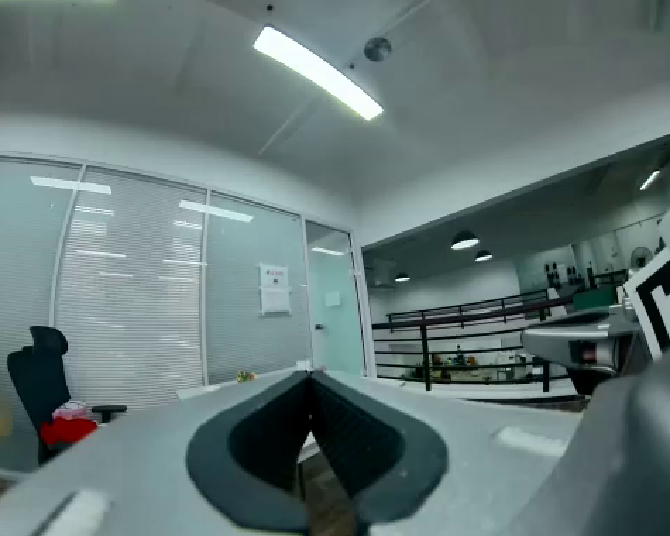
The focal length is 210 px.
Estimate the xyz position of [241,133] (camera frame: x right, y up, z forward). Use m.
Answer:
(-1.001, 1.521, 1.996)

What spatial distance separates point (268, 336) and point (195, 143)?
6.482ft

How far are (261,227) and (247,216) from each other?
17.7 centimetres

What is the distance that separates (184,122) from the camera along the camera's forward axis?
1519 mm

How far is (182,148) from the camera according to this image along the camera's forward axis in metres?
1.498

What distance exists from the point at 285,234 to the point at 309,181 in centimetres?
92.6

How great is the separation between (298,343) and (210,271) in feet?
3.524

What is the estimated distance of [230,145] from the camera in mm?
1879

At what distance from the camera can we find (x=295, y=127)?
2.160 m

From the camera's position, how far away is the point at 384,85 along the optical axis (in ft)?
7.071

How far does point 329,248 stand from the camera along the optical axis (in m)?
2.801

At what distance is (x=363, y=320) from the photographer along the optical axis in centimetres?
282.5

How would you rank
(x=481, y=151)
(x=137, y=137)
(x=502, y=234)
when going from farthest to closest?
(x=502, y=234)
(x=481, y=151)
(x=137, y=137)

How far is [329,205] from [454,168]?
1.627 metres

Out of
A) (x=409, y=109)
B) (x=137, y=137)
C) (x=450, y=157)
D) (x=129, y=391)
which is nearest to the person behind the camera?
(x=129, y=391)

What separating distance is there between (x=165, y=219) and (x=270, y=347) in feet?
4.596

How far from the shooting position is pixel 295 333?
2.011 meters

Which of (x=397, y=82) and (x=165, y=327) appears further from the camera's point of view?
(x=397, y=82)

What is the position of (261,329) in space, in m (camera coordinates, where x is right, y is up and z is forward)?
(-0.636, -0.546, 1.758)

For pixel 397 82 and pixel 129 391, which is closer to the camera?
pixel 129 391

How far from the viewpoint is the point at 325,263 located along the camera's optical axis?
2.861 meters

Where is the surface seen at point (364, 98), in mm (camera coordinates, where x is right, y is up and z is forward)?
(274, 1364, 1458)

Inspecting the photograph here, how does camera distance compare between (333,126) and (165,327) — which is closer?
(165,327)
